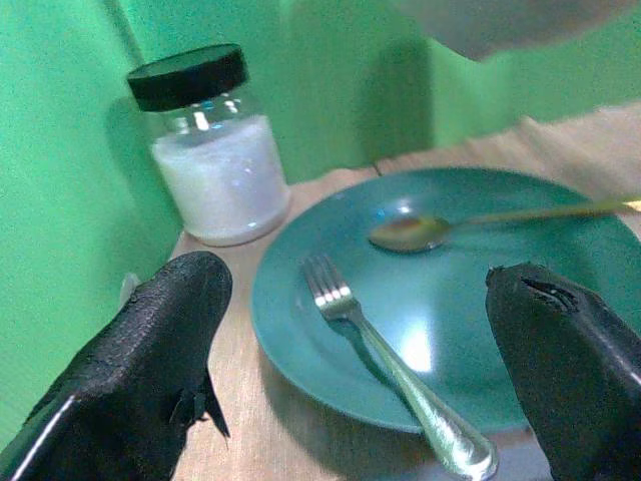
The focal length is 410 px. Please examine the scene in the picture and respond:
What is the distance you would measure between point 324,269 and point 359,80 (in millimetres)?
205

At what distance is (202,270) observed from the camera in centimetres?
8.8

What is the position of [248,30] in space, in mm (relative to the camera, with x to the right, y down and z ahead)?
(-65, -183, 355)

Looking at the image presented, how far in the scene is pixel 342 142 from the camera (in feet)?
1.373

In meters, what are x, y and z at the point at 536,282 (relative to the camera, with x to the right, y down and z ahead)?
(0.044, 0.009, 0.083)

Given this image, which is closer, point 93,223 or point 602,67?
point 93,223

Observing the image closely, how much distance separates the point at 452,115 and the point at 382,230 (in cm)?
18.8

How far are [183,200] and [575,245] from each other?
0.933ft

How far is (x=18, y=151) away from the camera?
0.778 ft

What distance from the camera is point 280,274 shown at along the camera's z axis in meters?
0.268

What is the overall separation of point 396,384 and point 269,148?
0.759 feet

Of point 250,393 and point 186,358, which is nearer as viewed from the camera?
point 186,358

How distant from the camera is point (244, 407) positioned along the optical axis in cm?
22.7

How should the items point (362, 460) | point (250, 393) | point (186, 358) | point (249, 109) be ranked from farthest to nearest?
point (249, 109) → point (250, 393) → point (362, 460) → point (186, 358)

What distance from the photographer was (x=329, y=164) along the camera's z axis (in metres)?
0.431

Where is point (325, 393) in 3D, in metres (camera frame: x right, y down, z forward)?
(0.001, 0.073, 0.194)

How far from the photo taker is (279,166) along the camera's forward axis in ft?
1.224

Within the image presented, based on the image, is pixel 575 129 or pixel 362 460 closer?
pixel 362 460

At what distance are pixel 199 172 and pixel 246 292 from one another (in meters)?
0.100

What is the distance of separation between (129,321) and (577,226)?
259 mm

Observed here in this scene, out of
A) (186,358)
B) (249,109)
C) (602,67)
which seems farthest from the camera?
(602,67)

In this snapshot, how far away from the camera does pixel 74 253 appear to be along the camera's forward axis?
262mm

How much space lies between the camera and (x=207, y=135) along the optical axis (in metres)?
0.308
